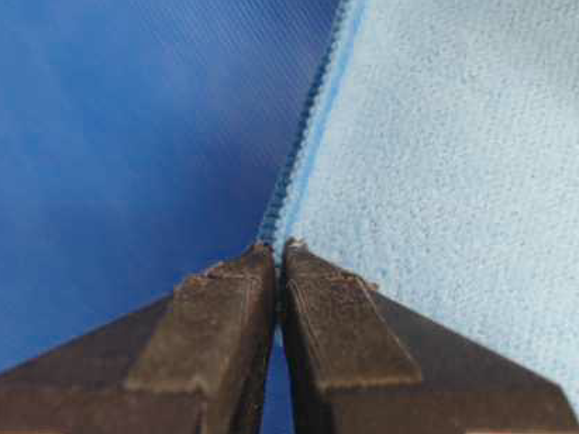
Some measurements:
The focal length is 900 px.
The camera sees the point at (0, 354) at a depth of 7.4 inches.
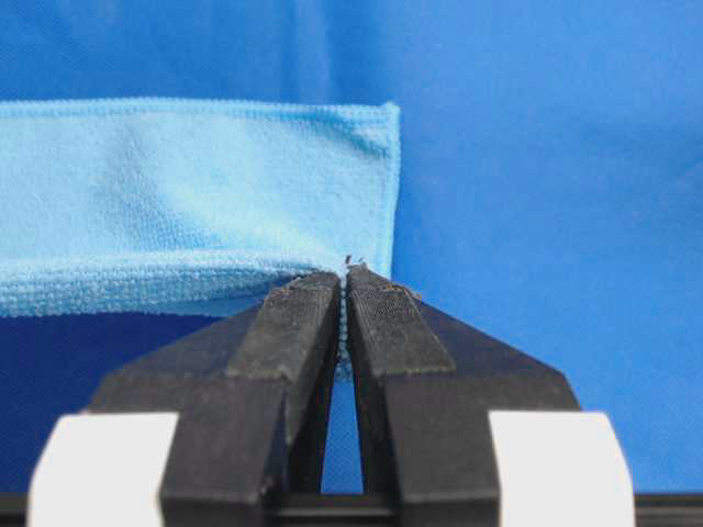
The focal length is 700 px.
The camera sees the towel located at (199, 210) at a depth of 7.1 inches.
